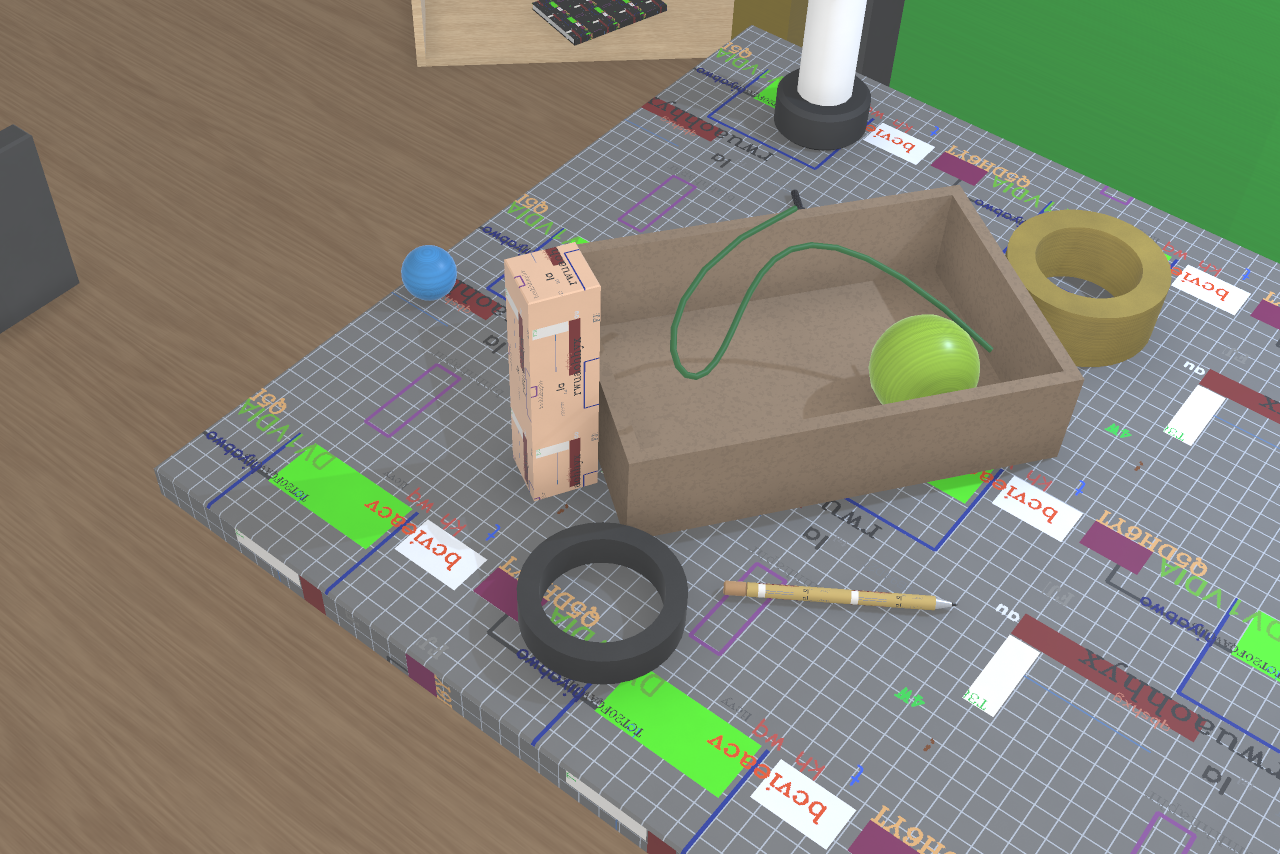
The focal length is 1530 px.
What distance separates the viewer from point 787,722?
886mm

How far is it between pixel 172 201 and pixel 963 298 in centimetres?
176.2

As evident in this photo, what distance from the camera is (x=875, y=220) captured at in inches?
43.03

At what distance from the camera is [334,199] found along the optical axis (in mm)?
2545

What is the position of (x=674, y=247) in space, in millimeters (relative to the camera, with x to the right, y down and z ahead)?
(24, -124, 1060)

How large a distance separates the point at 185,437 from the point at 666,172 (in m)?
1.191

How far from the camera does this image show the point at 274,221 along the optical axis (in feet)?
8.212

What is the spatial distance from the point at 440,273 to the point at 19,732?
1093 millimetres

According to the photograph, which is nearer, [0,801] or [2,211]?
[0,801]

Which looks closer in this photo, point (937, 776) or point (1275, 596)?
point (937, 776)

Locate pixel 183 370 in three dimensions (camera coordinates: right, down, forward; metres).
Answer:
(-0.676, -0.084, 2.271)

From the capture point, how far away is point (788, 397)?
105.5 cm

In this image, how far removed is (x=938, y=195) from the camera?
1.094m

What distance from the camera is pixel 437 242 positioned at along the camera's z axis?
248.1 centimetres

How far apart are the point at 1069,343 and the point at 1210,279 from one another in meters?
0.161

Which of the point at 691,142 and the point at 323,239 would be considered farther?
the point at 323,239

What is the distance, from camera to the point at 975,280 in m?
1.083
